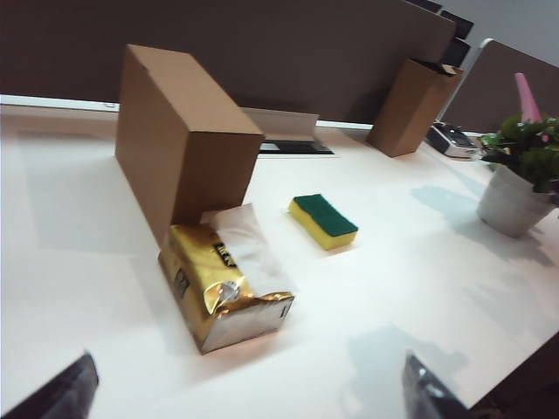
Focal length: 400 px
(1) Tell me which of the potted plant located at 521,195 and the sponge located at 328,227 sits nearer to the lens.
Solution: the sponge
